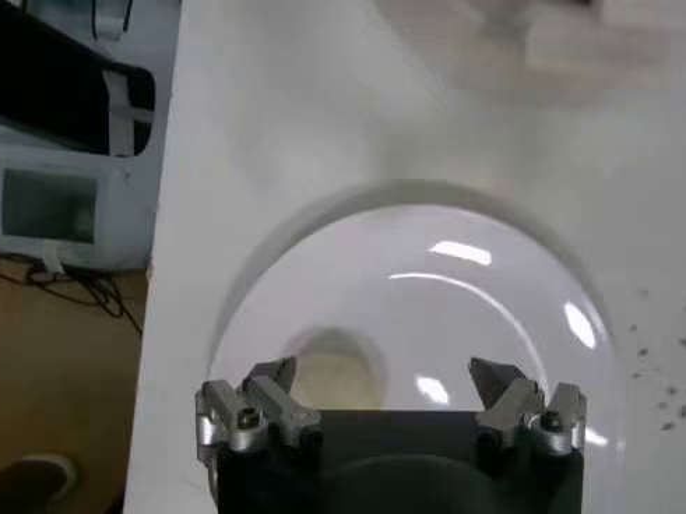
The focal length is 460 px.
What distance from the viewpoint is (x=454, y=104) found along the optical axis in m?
0.369

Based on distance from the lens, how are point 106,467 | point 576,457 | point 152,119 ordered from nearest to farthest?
point 576,457
point 152,119
point 106,467

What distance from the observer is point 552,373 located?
0.351 m

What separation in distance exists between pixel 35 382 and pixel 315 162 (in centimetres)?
104.8

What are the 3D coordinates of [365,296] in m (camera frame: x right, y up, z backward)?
(0.017, -0.030, -0.348)

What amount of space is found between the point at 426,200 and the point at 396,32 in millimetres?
140

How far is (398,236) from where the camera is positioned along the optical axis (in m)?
0.340

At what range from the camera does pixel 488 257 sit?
34.4 cm

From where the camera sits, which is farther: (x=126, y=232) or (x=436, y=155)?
(x=126, y=232)

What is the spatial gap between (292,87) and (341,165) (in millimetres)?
74

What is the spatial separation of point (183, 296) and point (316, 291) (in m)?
0.104

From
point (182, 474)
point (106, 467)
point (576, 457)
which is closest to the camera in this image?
point (576, 457)

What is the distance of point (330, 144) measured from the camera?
0.365 m

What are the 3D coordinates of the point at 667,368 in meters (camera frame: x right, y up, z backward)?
(0.268, -0.092, -0.363)

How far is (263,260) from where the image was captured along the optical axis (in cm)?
35.9

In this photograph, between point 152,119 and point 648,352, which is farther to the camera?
point 152,119

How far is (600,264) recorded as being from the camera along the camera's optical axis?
36.6 cm

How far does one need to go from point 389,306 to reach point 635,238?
0.215 m

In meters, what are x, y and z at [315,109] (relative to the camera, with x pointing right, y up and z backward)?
(-0.022, 0.118, -0.367)

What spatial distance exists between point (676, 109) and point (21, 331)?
1275 mm

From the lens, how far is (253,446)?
0.471 ft

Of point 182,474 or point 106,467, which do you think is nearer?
point 182,474

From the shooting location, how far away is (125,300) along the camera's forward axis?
1.081 meters
